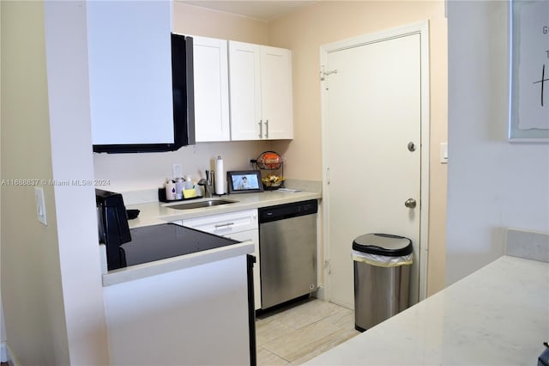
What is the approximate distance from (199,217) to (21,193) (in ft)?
4.09

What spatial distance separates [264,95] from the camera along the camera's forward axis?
3668 mm

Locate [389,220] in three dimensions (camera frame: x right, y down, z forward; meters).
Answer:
(0.86, 0.28, 3.18)

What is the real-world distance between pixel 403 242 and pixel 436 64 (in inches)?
47.8

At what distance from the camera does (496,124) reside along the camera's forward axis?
1.45 metres

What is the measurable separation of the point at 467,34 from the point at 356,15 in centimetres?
192

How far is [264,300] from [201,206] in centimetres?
88

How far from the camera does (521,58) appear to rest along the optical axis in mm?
1354

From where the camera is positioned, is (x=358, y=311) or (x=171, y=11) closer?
(x=171, y=11)

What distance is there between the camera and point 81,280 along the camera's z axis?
56.2 inches

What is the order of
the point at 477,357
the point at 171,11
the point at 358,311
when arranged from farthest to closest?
the point at 358,311 > the point at 171,11 > the point at 477,357

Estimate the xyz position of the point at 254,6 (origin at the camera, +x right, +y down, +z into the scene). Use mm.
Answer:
(-169, -1478, 3586)

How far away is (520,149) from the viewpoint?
139cm

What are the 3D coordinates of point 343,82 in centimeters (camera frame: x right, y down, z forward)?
(55, -79, 339)

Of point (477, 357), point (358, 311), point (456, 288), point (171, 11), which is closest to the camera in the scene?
point (477, 357)

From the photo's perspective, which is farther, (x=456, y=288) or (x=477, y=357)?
(x=456, y=288)

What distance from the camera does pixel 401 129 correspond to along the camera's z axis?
305 centimetres

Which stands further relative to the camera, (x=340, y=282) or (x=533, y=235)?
(x=340, y=282)

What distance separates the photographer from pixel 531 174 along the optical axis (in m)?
1.37

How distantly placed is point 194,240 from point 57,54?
982 millimetres

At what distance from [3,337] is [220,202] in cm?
170

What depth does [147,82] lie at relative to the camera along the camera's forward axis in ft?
5.37

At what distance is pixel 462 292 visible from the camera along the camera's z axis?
1.17m
